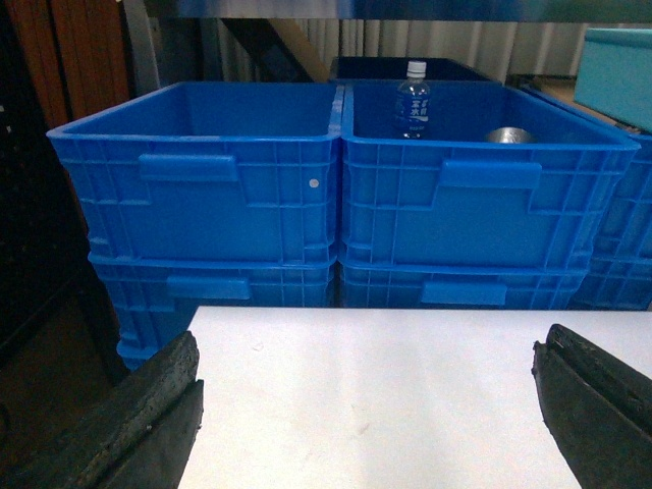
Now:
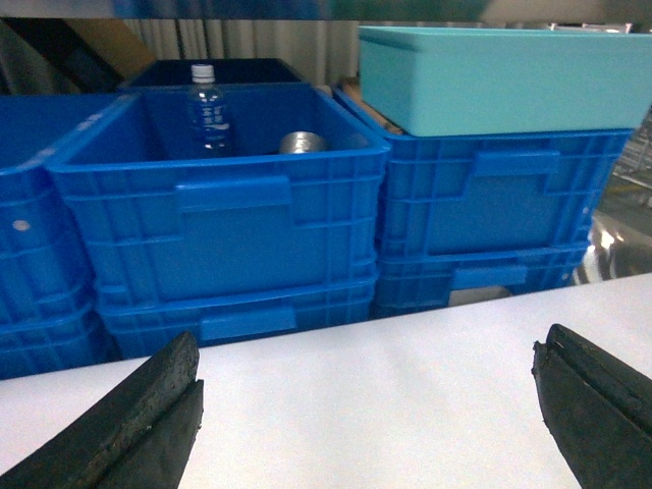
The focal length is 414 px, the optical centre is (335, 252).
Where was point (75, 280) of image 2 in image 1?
[329, 235]
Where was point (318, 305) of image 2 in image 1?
[527, 287]
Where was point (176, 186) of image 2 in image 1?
[443, 163]
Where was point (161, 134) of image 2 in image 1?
[361, 122]
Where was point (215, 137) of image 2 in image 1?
[417, 127]
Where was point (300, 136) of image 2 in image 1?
[507, 132]
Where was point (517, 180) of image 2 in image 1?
out of view
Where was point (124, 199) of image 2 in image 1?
[396, 169]
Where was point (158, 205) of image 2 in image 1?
[421, 178]
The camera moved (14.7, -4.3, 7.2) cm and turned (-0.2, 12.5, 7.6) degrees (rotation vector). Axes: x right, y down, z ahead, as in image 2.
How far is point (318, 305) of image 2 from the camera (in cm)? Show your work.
In image 1: (527, 287)
Lens distortion: small
With the camera's turn undone = (527, 287) rotated by (0.2, -12.5, -7.6) degrees = (429, 265)
Disparity in x = 429 − 318 = 111 px
Pixels from centre = 429 − 335 = 94 px
Depth = (focal length × move right − pixels from centre × move ahead) / disparity = (414 × 14.7 − 94 × 7.2) / 111 = (6085.8 − 676.8) / 111 = 5409 / 111 = 48.7 cm
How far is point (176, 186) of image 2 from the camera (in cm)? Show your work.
In image 1: (443, 163)
Lens distortion: small
With the camera's turn undone = (443, 163) rotated by (0.2, -12.5, -7.6) degrees = (338, 157)
Disparity in x = 338 − 176 = 162 px
Pixels from centre = 338 − 335 = 3 px
Depth = (focal length × move right − pixels from centre × move ahead) / disparity = (414 × 14.7 − 3 × 7.2) / 162 = (6085.8 − 21.6) / 162 = 6064.2 / 162 = 37.4 cm
